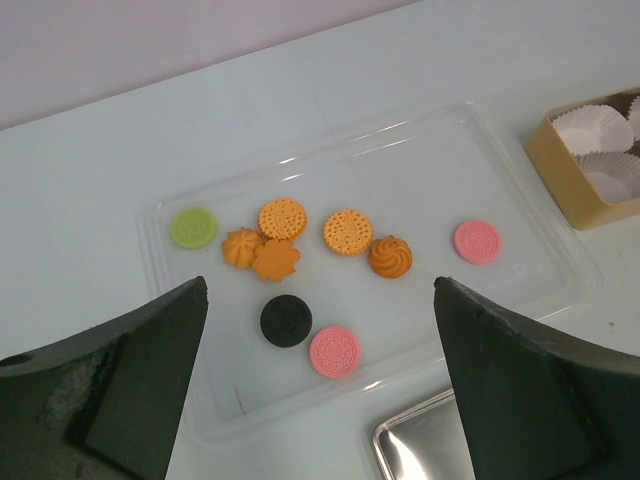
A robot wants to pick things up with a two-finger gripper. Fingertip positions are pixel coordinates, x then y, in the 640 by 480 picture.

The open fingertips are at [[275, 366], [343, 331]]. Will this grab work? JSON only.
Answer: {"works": false, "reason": "slips"}

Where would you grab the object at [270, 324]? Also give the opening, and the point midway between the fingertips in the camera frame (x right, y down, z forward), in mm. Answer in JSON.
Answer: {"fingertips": [[253, 341], [319, 305]], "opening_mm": 67, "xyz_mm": [-32, 72, 352]}

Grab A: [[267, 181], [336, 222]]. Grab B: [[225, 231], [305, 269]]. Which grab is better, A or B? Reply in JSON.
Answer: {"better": "B", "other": "slips"}

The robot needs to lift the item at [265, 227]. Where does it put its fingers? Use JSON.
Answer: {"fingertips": [[232, 224], [304, 272]]}

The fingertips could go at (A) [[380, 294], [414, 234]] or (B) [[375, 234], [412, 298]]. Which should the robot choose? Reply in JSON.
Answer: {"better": "A", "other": "blocked"}

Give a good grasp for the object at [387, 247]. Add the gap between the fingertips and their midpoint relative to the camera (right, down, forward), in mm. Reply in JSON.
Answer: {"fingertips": [[369, 282], [409, 236]], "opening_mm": 63, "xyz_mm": [64, 15, 375]}

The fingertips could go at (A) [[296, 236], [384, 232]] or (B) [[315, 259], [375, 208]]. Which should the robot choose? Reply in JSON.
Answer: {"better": "B", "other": "blocked"}

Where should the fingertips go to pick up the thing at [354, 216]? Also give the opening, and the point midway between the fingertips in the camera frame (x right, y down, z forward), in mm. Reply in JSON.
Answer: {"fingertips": [[345, 196], [347, 277]], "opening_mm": 88, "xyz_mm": [23, -8, 386]}

